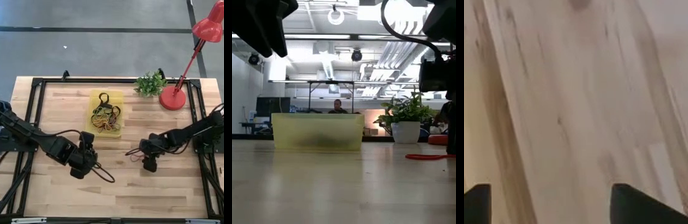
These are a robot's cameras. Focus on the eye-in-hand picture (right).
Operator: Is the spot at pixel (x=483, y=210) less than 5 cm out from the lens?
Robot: no
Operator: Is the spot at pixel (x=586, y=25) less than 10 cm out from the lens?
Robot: no
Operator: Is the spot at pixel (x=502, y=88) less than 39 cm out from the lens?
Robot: yes
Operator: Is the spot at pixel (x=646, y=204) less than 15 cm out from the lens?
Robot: yes
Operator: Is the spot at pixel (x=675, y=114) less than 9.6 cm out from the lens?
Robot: no
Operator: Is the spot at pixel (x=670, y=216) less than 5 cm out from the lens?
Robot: no
